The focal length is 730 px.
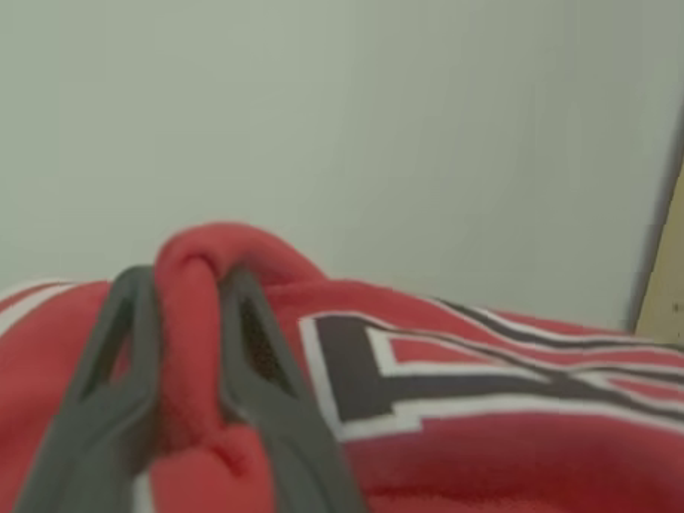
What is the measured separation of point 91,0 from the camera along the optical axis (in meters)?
0.42

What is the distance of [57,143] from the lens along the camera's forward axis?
431mm

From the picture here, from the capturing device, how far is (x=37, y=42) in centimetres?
40.6

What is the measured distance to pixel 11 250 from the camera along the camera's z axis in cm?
43.5
